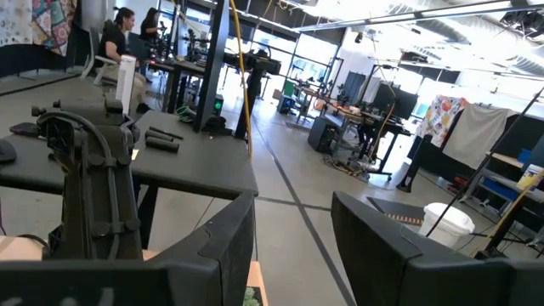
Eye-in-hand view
Say the depth of the point at [292, 146]. Answer in centimeters. Roughly is fine. Write numbers in words.
Five hundred one centimetres
Can you tell how far the point at [296, 119] is from the camera in centimeters? Roughly is fine. Write numbers in words.
Six hundred nineteen centimetres
For my depth test, please say which of the point at [438, 59] and the point at [30, 189] is the farther object.
The point at [438, 59]
